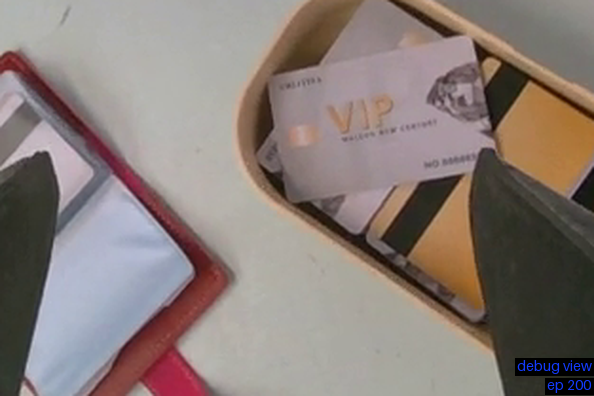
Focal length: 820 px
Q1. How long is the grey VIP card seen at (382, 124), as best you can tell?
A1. 9.0 centimeters

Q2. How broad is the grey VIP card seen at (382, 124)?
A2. 5.3 centimeters

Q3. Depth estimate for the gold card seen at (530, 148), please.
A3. 31.7 centimeters

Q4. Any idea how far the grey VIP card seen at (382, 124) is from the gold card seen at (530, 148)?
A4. 5.8 centimeters

